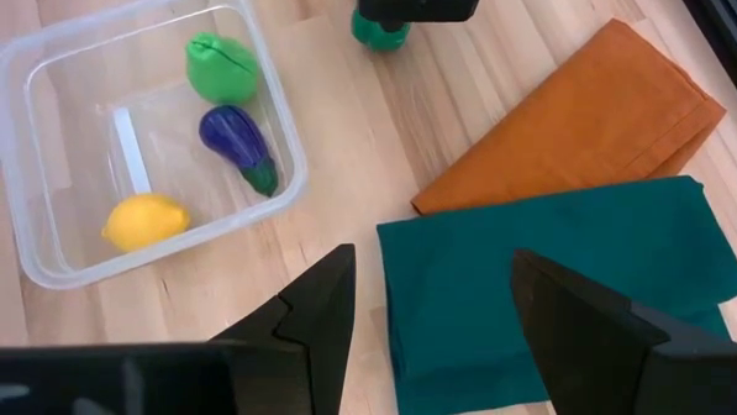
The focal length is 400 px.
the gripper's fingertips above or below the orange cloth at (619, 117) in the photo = below
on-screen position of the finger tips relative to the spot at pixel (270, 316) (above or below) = above
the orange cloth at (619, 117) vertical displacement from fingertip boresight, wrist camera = up: 0.2in
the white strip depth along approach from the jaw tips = 7.7in
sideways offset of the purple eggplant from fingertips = left: 4.8in
